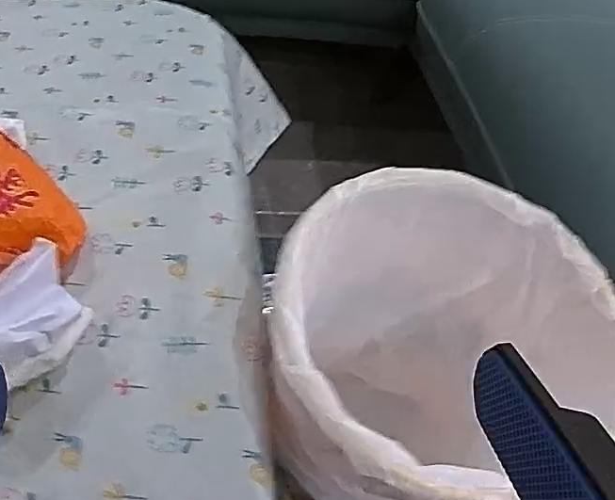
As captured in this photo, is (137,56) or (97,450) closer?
(97,450)

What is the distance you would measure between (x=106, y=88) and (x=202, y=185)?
13.7 centimetres

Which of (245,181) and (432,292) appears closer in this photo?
(245,181)

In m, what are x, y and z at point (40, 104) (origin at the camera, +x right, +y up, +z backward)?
(-0.213, 0.114, -0.423)

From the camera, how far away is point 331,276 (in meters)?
0.429

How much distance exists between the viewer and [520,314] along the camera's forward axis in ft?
1.481

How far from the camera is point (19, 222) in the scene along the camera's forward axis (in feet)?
0.976

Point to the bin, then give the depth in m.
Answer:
(438, 345), 0.516 m

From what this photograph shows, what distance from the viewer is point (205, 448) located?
0.932ft

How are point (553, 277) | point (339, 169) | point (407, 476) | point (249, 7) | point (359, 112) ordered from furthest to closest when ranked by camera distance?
point (359, 112), point (339, 169), point (249, 7), point (553, 277), point (407, 476)

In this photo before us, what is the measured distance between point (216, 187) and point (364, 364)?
0.245 meters

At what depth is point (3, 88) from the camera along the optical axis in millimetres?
428

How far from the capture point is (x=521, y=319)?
17.77 inches

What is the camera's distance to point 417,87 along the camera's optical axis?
132.7 centimetres

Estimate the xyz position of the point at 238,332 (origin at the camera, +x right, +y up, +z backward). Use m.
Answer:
(-0.039, -0.048, -0.333)

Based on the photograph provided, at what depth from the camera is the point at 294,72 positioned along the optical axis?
1.263 metres

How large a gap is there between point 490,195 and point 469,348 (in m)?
0.149

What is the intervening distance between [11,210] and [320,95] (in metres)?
1.009
